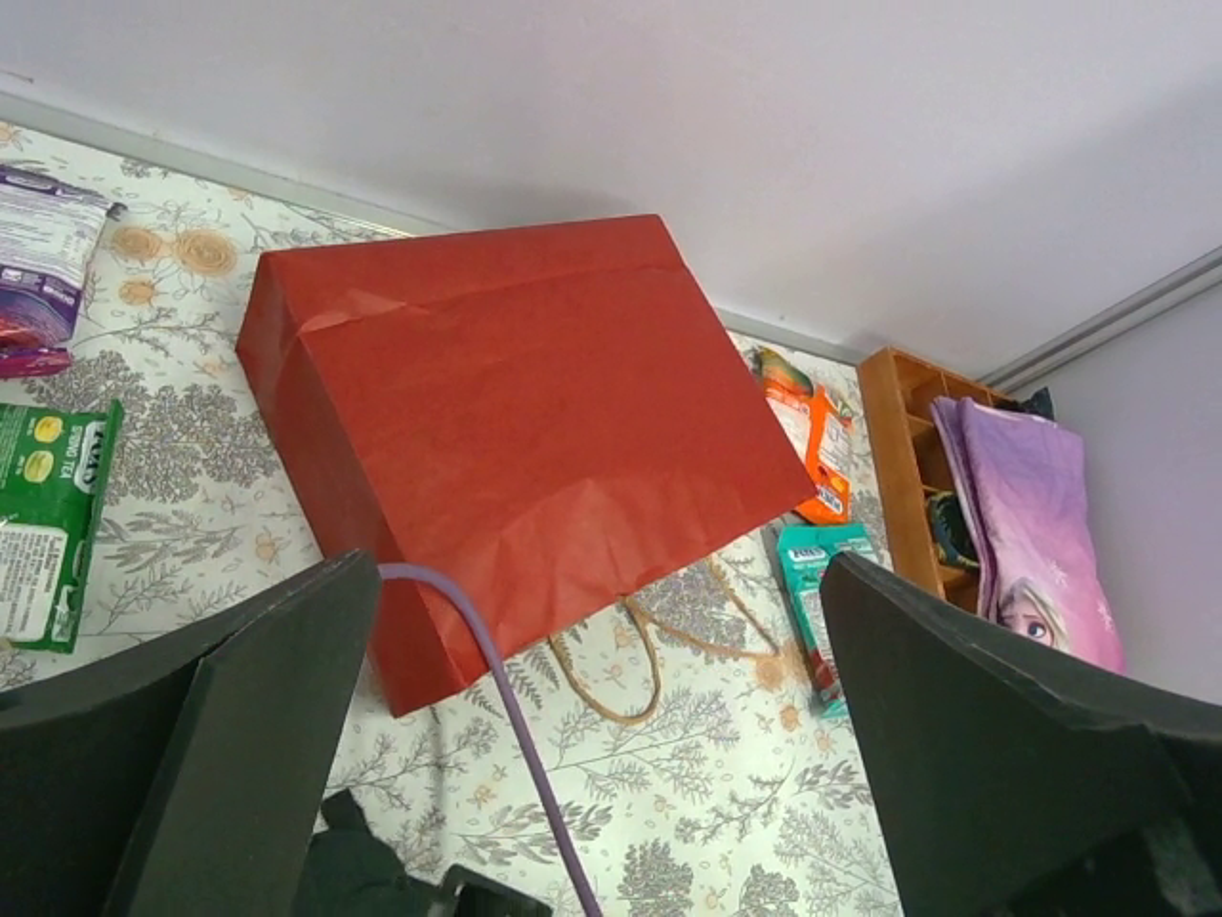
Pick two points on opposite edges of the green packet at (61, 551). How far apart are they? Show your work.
Physical span ≈ 13.2 cm
Edge pixels: (61, 411), (61, 652)
Apparent span = 652 - 411 = 241 px
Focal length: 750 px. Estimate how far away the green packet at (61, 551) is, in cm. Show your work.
Distance from the camera = focal length × physical span / apparent span = 750 × 13.2 / 241 = 41.1 cm
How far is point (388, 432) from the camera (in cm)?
40.1
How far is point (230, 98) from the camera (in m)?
0.515
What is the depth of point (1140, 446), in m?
0.839
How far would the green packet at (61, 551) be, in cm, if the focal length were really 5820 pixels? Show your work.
Distance from the camera = focal length × physical span / apparent span = 5820 × 13.2 / 241 = 318.8 cm
